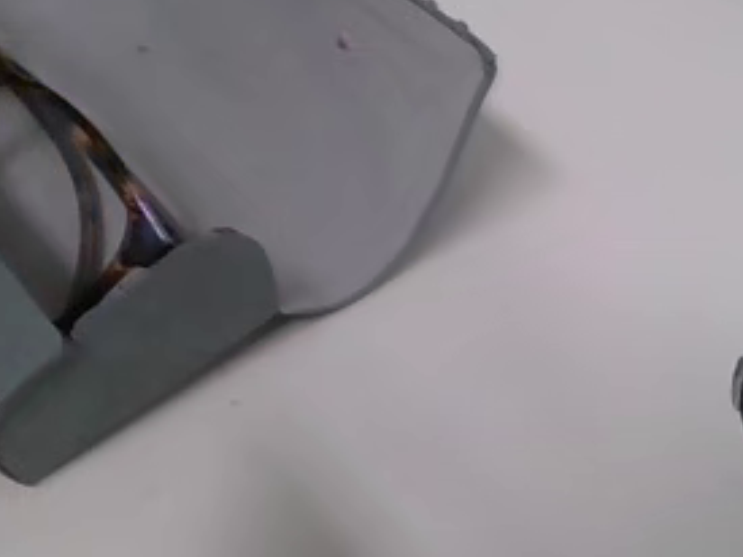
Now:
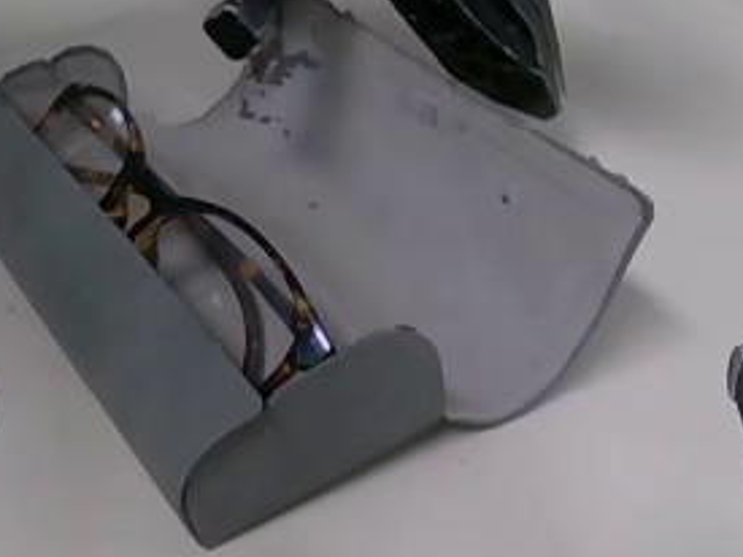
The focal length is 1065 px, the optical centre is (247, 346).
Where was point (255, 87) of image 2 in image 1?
out of view
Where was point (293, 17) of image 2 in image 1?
out of view
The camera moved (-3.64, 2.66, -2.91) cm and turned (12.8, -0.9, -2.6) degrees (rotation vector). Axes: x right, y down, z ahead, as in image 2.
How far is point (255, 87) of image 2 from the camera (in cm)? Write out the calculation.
Same point in image 1: out of view, so can't triangulate
Estimated depth: about 30.6 cm
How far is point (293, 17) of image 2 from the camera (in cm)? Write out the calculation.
Same point in image 1: out of view, so can't triangulate
Estimated depth: about 29.3 cm
